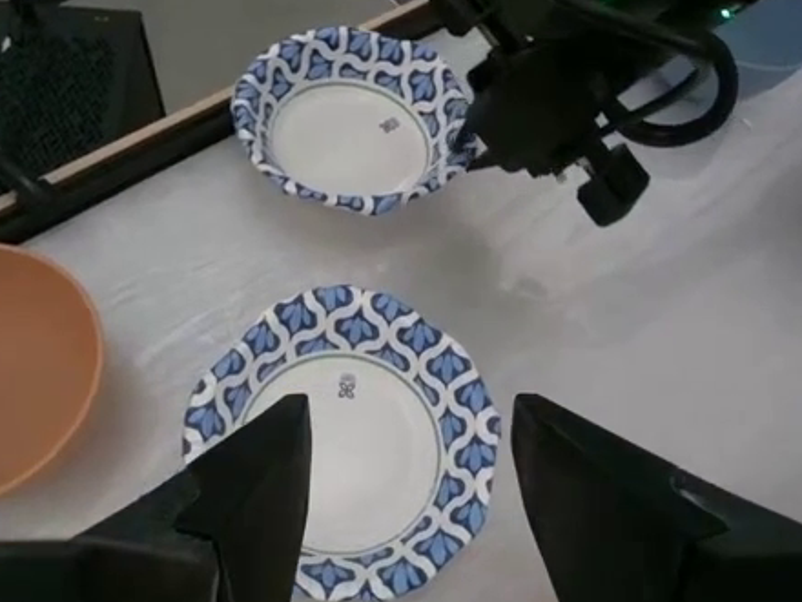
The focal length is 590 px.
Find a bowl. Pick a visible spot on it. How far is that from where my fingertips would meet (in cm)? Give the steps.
Where the fingertips would meet: pixel (411, 423), depth ≈ 11.0 cm
Bowl: pixel (349, 104), depth ≈ 51.5 cm
Ahead = object depth − fingertip depth = 51.5 − 11.0 = 40.5 cm
Right of the fingertips ≈ -1.7 cm
Down from the fingertips ≈ -20.7 cm
Distance = √(ahead² + right² + down²) = √(40.5² + (-1.7)² + (-20.7)²) = 45.5 cm
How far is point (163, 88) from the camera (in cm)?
160.7
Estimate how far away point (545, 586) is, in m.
0.370
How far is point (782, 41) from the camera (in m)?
0.545
